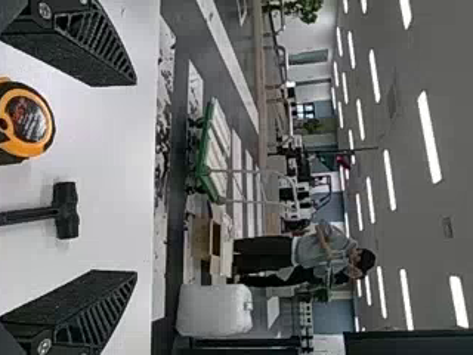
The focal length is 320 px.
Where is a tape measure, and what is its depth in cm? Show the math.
Position in the image: (19, 126)
Opposite edges: (19, 84), (21, 162)
Size in the image = sqrt((21 - 19)^2 + (162 - 84)^2) = 78 px
Actual size: about 7.7 cm
Distance from the camera = focal length * actual size / size in the image = 320 * 7.7 / 78 = 31.6 cm
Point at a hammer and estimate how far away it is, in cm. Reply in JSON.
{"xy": [61, 212], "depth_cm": 39.0}
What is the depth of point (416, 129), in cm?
502.8
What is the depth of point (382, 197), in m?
7.625
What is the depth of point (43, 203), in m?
0.375
